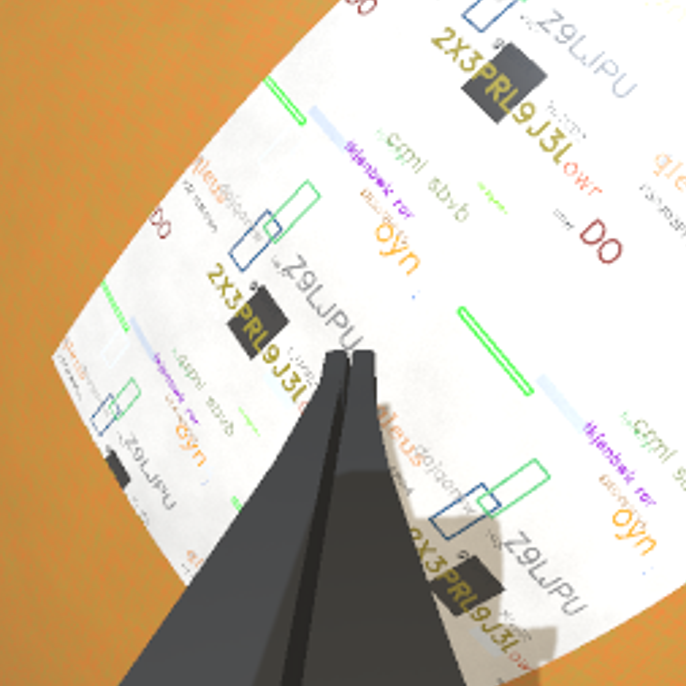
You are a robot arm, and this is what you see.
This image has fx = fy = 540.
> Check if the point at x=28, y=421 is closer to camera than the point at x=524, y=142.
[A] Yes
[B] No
B
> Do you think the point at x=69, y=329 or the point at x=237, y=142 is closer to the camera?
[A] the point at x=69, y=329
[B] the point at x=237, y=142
B
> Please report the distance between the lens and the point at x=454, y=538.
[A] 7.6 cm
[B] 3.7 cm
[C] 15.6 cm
C
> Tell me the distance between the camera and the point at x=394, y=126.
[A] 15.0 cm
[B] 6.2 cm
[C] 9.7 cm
A
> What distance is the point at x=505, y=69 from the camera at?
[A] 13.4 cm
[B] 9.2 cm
A
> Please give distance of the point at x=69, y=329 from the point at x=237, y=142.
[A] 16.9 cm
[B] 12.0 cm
B
